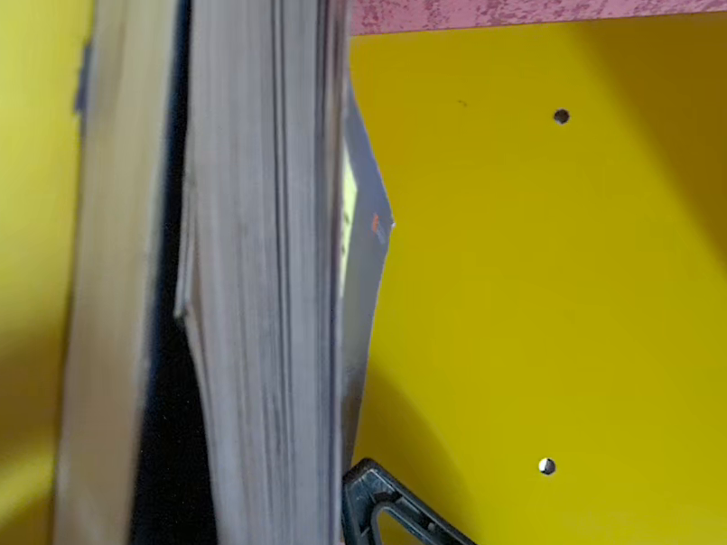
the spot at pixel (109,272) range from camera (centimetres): 6.9
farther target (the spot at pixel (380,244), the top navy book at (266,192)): spot at pixel (380,244)
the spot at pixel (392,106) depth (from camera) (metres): 0.271
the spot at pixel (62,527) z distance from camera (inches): 2.5
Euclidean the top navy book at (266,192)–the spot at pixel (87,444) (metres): 0.035
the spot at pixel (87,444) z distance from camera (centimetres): 6.6
